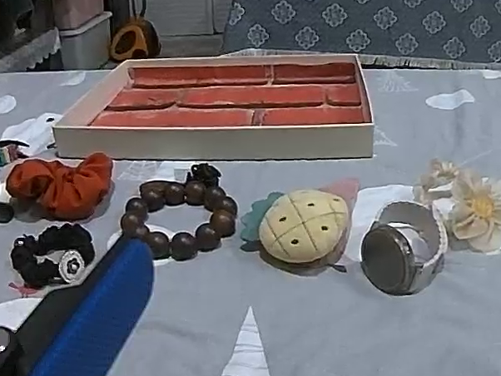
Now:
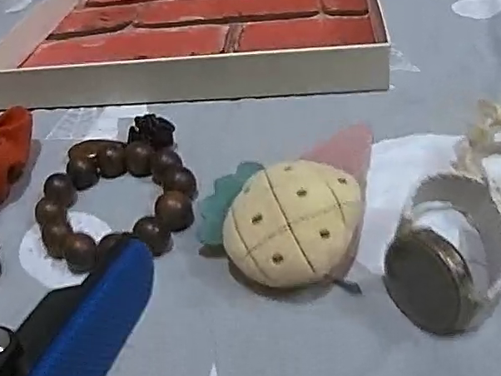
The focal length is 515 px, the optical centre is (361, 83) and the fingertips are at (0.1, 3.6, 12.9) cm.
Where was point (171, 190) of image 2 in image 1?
[220, 211]
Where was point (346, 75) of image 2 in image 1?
[341, 145]
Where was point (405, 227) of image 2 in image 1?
[374, 225]
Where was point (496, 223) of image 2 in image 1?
[435, 232]
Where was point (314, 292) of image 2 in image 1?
[316, 269]
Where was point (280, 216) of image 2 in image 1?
[297, 217]
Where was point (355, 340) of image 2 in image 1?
[343, 295]
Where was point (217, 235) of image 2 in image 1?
[255, 233]
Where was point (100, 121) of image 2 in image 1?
[160, 170]
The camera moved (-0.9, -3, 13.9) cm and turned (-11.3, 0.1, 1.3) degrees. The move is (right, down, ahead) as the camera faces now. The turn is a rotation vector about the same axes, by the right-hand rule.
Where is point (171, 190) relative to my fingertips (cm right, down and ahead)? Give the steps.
Match in image 1: (220, 211)
Lens distortion: noticeable, but triangulation still works here
With the camera's turn undone = (220, 211) rotated by (11.3, -0.1, -1.3) degrees = (225, 110)
Parallax in y = 110 - 190 = -80 px
Pixels from centre = 110 - 83 = 27 px
Depth = (focal length × move down - pixels from centre × move ahead) / parallax = (515 × (-3) - 27 × 13.9) / (-80) = (-1545 - 375.3) / (-80) = -1920.3 / (-80) = 24.0 cm
Right of the camera ≈ -9.5 cm
Down from the camera ≈ 5.4 cm
Offset = (right, down, depth) - fingertips = (-9.5, 5.4, 24.0) - (0.1, 3.6, 12.9) = (-9.6, 1.8, 11.1) cm
Between the fingers? no
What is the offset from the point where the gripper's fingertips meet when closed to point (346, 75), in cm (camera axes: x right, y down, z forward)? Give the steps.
Match in image 1: (341, 145)
Lens distortion: too large to triangulate
Depth ≈ 34.6 cm
Right of the camera = (x - centre x) × depth / focal length = (346 - 361) × 34.6 / 515 = -1.0 cm
Down from the camera = (y - centre y) × depth / focal length = (75 - 83) × 34.6 / 515 = -0.5 cm
Offset = (right, down, depth) - fingertips = (-1.0, -0.5, 34.6) - (0.1, 3.6, 12.9) = (-1.1, -4.1, 21.7) cm
Between the fingers? no
